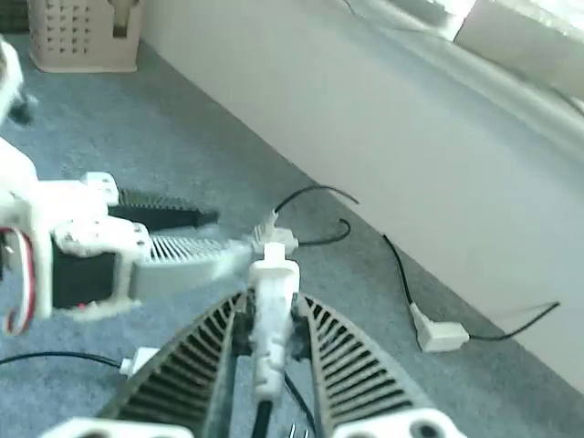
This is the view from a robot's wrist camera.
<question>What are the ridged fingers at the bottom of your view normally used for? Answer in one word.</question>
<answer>Gripping</answer>
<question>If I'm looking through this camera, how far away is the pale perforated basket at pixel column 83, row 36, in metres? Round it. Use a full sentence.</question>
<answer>The pale perforated basket at pixel column 83, row 36 lies at roughly 0.56 metres from the camera.</answer>
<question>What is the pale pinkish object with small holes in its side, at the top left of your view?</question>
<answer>It looks like a plastic basket.</answer>
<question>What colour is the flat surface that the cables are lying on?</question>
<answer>Bluish grey.</answer>
